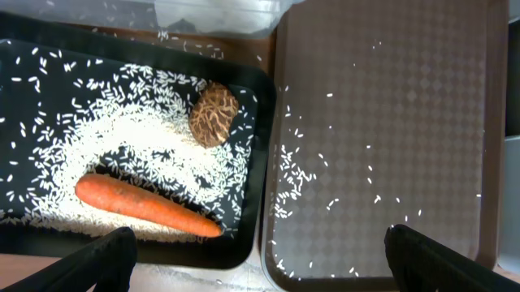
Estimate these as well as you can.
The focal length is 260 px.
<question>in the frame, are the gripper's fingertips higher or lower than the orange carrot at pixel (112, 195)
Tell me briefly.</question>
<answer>In the frame, the gripper's fingertips appear lower than the orange carrot at pixel (112, 195).</answer>
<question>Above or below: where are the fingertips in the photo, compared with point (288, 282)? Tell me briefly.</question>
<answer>In the photo, the fingertips are above point (288, 282).</answer>
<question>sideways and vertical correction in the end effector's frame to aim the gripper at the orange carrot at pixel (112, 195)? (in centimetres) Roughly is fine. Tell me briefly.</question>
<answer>Move the gripper 13 cm left and 7 cm down.</answer>
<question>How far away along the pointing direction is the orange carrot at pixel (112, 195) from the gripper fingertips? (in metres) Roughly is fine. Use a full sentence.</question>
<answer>The remaining forward travel before the fingers are even with the orange carrot at pixel (112, 195) is 0.12 m.</answer>
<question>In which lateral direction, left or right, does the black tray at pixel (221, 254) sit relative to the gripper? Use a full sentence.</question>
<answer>With the gripper as reference, the black tray at pixel (221, 254) sits to the left.</answer>
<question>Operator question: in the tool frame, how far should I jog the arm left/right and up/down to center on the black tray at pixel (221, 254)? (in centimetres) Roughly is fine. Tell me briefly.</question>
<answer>Shift 4 cm left and 14 cm down.</answer>
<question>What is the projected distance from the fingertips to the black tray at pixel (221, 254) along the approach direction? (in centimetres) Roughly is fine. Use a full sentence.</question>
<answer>In the pointing direction, the distance still to close between the jaws and the black tray at pixel (221, 254) is 12 cm.</answer>
